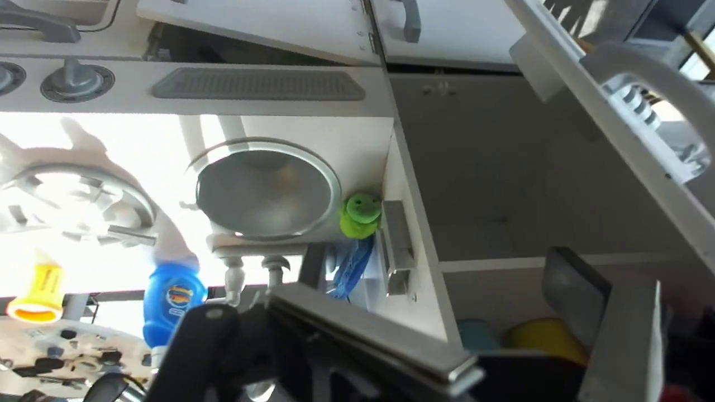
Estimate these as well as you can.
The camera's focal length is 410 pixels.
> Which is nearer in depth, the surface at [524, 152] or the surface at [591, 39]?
the surface at [524, 152]
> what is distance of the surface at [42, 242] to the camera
45.1 cm
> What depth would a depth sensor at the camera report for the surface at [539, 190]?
60.9 cm
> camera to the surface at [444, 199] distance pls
63.6 cm
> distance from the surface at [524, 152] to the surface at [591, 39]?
131.4 cm
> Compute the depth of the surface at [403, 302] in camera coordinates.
37.1 cm
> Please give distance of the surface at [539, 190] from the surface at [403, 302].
34.7 cm
